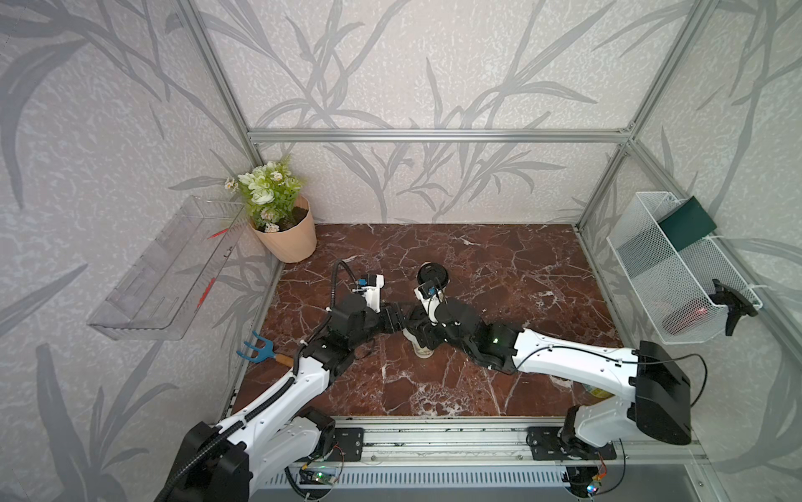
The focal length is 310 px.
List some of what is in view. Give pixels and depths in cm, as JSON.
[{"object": "blue plastic fork clip", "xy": [266, 352], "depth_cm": 90.2}, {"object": "dark green card", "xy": [688, 223], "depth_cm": 73.9}, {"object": "potted white flower plant", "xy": [282, 217], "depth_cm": 105.7}]
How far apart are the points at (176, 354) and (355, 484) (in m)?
0.514
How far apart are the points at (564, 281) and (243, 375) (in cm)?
104.9
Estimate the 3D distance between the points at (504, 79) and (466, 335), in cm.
71.5
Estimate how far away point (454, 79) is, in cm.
85.7
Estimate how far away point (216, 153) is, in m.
0.854
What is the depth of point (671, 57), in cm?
79.3
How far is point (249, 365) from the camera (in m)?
0.886
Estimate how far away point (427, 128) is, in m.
0.966
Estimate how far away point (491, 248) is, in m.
1.164
